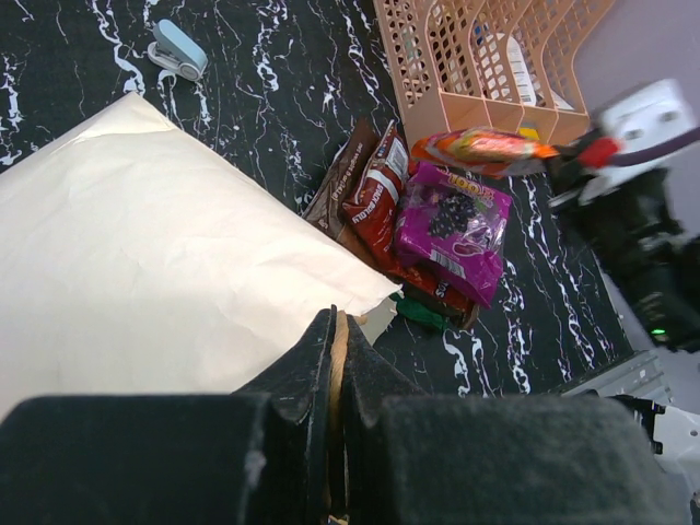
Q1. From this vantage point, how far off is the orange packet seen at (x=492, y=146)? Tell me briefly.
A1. The depth of the orange packet seen at (x=492, y=146) is 388mm.

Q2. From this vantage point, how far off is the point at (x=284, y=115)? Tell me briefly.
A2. The depth of the point at (x=284, y=115) is 566mm.

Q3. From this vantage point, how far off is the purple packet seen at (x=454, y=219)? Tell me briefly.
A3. The depth of the purple packet seen at (x=454, y=219) is 515mm.

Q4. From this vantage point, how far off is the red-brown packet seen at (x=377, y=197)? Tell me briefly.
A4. The depth of the red-brown packet seen at (x=377, y=197) is 497mm.

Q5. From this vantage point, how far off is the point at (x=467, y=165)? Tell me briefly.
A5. The depth of the point at (x=467, y=165) is 414mm.

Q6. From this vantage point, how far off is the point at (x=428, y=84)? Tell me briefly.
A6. The depth of the point at (x=428, y=84) is 620mm.

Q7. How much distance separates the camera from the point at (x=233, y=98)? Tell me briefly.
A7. Measured from the camera, the point at (x=233, y=98) is 539mm away.

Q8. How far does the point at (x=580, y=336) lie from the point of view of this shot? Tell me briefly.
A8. The point at (x=580, y=336) appears at a camera distance of 701mm.

